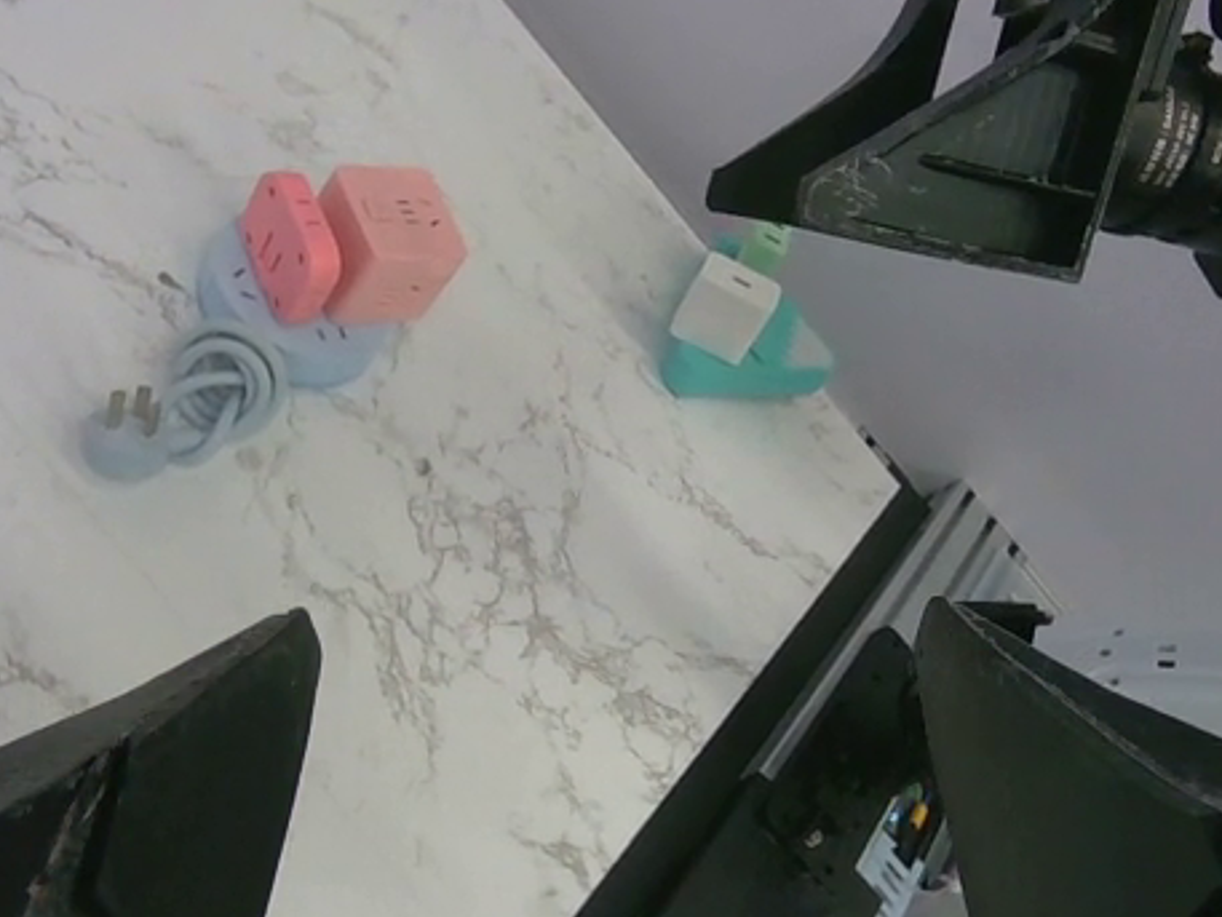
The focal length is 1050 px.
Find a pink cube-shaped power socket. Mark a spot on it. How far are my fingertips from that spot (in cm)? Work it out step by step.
Where the fingertips would meet: at (613, 635), depth ≈ 14.9 cm
Pink cube-shaped power socket: at (386, 212), depth ≈ 53.2 cm
Ahead = object depth - fingertip depth = 53.2 - 14.9 = 38.3 cm
Right of the fingertips ≈ -12.0 cm
Down from the fingertips ≈ -16.7 cm
Straight-line distance = sqrt(ahead^2 + right^2 + down^2) = sqrt(38.3^2 + (-12.0)^2 + (-16.7)^2) = 43.5 cm
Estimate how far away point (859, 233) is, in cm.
29.2
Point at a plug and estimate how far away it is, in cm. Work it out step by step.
Location: (118, 434)
Edges: (114, 394), (130, 481)
Size in the image = sqrt((130 - 114)^2 + (481 - 394)^2) = 88 px
Real size ≈ 4.1 cm
Depth = focal length * real size / size in the image = 1050 * 4.1 / 88 = 48.9 cm
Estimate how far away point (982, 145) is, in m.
0.289
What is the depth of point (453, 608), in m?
0.559
